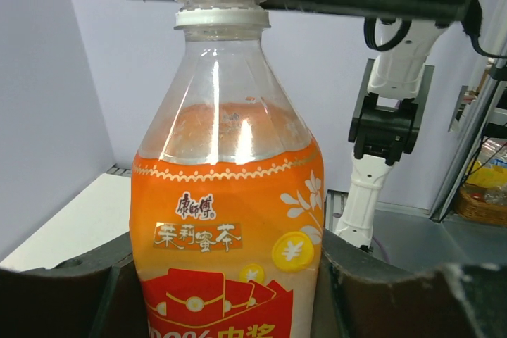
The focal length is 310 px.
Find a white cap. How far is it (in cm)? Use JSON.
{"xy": [226, 15], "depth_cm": 8.6}
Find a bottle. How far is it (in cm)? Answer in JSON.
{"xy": [228, 215], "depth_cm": 8.0}
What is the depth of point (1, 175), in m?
0.686
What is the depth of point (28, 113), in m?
0.727
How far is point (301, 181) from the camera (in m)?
0.086
